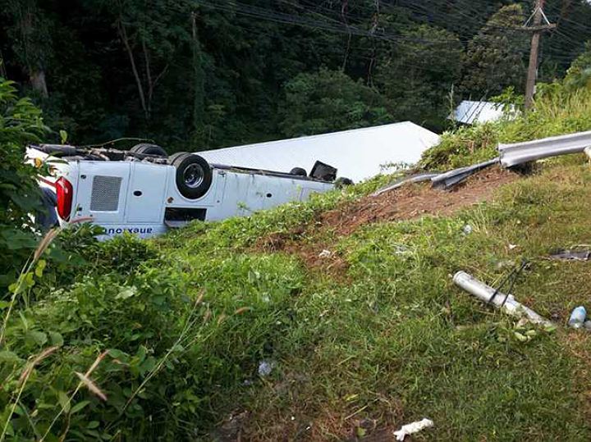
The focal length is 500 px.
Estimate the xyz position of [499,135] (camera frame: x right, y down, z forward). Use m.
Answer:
(2.68, -1.12, 6.54)

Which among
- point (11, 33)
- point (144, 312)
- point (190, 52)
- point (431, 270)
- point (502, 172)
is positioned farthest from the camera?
point (190, 52)

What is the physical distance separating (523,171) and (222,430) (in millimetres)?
4412

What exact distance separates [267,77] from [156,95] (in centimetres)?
904

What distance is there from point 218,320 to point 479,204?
2929 mm

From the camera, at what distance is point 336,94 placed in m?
27.7

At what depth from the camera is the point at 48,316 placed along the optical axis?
2.00 meters

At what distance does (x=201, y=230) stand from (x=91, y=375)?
17.3 feet

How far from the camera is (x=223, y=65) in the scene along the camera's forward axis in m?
28.4

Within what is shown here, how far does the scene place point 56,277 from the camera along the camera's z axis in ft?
8.68

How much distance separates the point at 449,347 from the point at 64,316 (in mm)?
1909

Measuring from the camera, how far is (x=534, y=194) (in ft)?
14.4

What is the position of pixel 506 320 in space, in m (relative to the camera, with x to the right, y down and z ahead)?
(1.20, 0.57, 2.85)

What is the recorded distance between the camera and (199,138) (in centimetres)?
2366

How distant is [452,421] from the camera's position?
2.28 m

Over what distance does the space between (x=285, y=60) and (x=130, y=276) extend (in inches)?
1259

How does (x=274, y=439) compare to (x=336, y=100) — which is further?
(x=336, y=100)

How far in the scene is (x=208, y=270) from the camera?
3.72m

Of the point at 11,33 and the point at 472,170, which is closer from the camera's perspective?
the point at 472,170

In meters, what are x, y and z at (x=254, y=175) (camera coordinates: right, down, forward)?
(-0.79, -0.86, 9.43)

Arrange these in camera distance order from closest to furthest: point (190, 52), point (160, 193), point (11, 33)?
1. point (160, 193)
2. point (11, 33)
3. point (190, 52)

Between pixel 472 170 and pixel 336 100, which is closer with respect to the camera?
pixel 472 170

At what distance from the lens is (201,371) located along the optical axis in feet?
7.98
